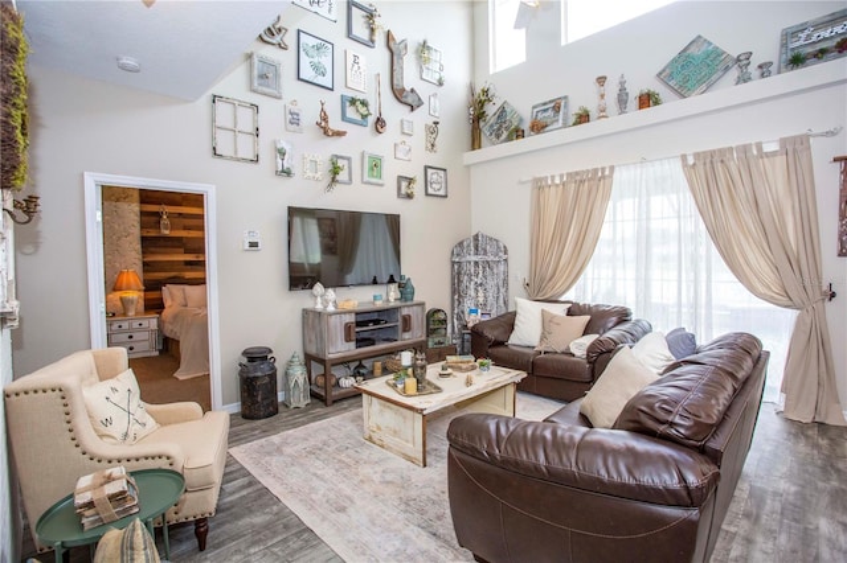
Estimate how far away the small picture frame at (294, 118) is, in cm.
415.2
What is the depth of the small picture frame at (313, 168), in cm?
433.6
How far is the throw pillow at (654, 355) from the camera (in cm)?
259.2
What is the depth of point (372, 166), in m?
4.844
